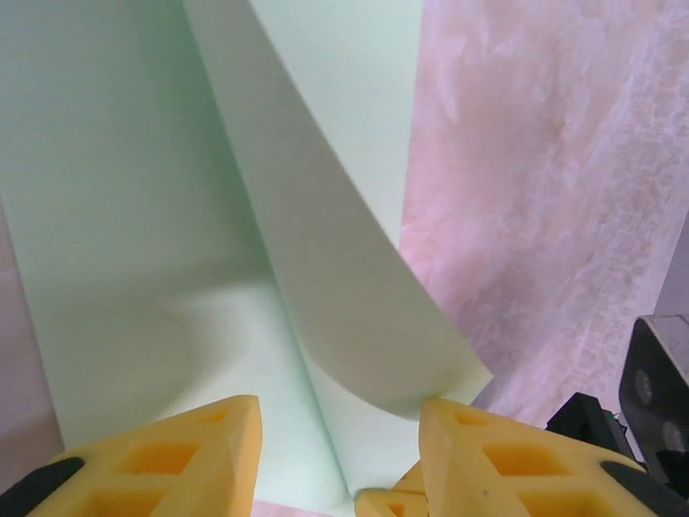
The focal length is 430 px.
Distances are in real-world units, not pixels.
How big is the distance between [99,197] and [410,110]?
0.085m

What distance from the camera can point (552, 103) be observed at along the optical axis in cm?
18.0

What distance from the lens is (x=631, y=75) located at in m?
0.231

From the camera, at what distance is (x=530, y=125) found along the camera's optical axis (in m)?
0.171

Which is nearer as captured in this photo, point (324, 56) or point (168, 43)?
point (168, 43)

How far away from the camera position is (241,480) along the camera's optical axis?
3.05 inches

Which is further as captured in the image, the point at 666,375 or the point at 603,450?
the point at 666,375

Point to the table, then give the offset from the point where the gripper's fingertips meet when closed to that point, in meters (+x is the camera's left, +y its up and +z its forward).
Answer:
(560, 162), offset (-0.105, 0.082, 0.107)

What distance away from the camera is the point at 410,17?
0.112m

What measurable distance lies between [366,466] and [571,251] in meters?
0.182

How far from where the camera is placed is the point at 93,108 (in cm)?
7.0

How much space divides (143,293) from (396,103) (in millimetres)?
82

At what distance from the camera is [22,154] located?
0.066 meters

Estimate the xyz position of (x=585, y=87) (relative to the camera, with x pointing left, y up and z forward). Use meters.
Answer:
(-0.116, 0.082, 0.197)

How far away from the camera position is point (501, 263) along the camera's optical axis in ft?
0.620

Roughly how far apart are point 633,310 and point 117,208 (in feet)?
1.544

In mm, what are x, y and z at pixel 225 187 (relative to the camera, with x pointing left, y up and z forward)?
(24, 16, 91)

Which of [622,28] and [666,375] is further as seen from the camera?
[622,28]
